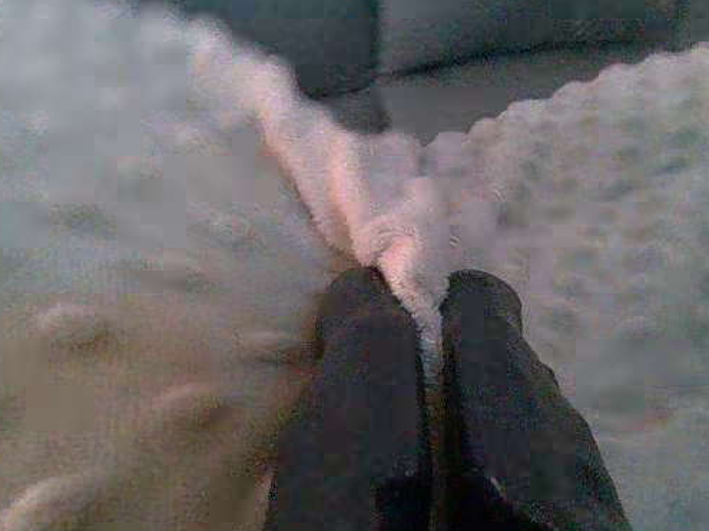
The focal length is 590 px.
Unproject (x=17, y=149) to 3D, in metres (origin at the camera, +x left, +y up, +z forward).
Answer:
(0.055, 0.019, 0.097)

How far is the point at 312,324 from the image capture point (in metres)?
0.092

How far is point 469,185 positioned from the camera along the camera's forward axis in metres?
0.133

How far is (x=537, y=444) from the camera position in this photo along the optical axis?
6.0cm

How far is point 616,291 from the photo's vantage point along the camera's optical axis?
111mm

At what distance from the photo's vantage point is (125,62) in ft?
0.426

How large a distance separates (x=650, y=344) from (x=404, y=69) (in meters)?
0.772

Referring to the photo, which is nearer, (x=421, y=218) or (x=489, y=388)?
(x=489, y=388)

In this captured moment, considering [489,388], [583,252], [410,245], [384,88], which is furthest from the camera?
[384,88]

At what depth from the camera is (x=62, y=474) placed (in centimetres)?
6.4

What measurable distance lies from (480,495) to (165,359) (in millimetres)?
43

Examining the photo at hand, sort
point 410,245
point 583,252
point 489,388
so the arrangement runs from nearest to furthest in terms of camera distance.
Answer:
point 489,388 → point 410,245 → point 583,252

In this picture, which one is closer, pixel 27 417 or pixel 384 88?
pixel 27 417

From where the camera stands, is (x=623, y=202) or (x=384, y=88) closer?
(x=623, y=202)

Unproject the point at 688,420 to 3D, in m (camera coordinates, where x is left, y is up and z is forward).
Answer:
(-0.054, -0.025, 0.092)

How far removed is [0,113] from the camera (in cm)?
10.3

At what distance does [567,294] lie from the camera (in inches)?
4.37

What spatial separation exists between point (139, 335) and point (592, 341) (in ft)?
0.246

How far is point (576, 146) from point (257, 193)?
0.082m

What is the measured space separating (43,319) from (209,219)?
35 millimetres

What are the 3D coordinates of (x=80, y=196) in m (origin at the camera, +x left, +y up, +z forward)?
(0.043, 0.011, 0.093)

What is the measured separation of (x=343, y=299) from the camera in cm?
8.3
